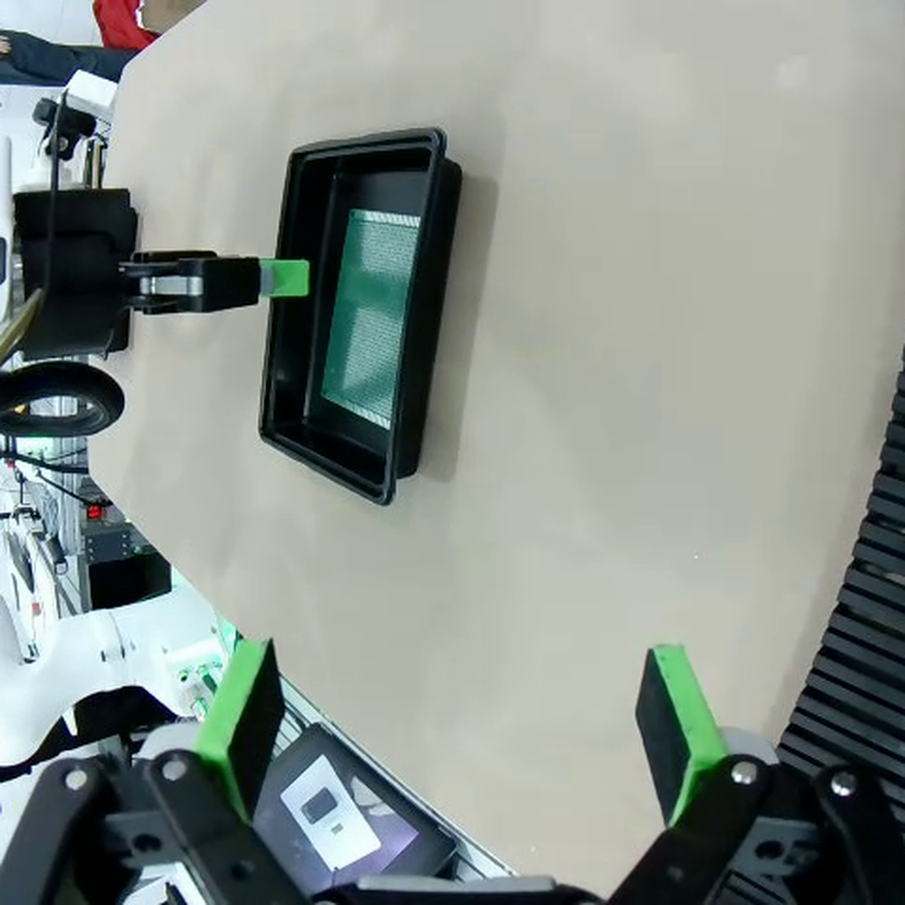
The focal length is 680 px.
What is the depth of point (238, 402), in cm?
51.5
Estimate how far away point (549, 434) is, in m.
0.303
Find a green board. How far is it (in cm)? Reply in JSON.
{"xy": [381, 240], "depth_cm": 37.2}
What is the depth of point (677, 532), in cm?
26.1
